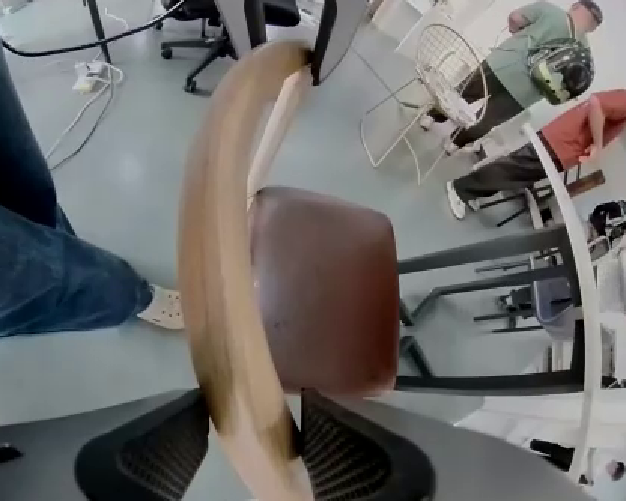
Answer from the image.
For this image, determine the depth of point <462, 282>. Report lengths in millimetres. around 1381 millimetres
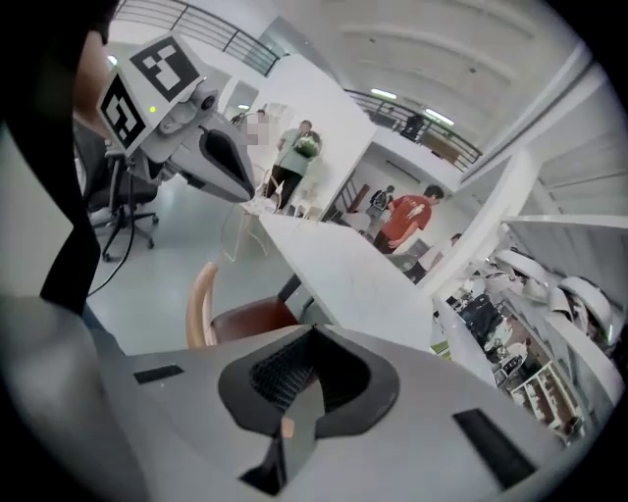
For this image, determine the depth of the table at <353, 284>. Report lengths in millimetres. around 440 millimetres
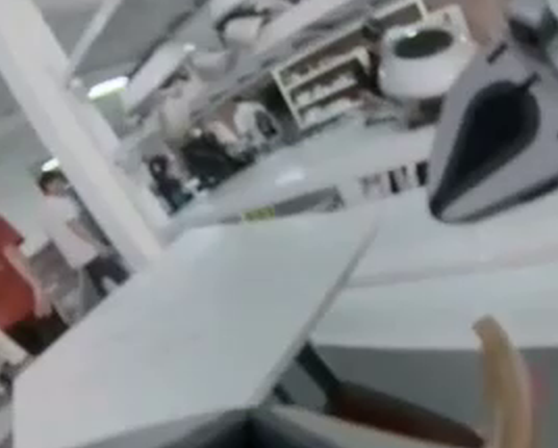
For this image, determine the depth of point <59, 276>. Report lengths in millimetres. around 3800 millimetres
